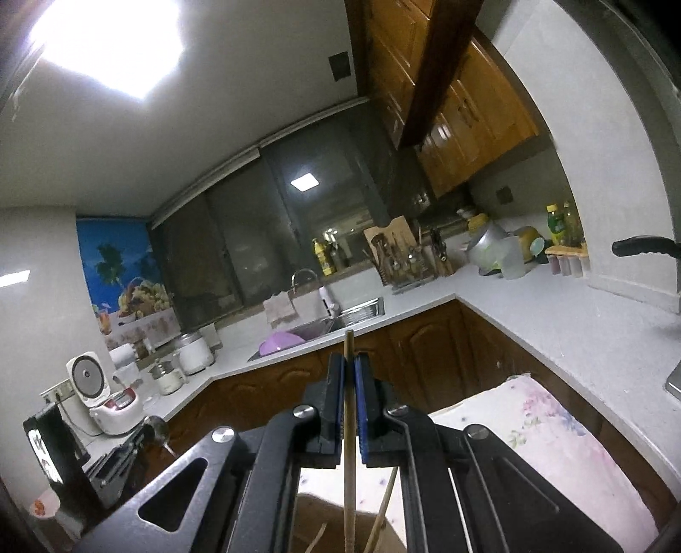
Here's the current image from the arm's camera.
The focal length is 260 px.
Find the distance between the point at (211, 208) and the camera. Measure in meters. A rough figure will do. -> 1.96 m
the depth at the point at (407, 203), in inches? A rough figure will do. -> 69 in
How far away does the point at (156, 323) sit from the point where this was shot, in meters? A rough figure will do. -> 1.78 m
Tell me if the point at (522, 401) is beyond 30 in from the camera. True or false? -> false
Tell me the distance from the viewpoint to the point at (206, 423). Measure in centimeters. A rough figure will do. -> 116 cm
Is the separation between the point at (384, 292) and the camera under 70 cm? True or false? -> false
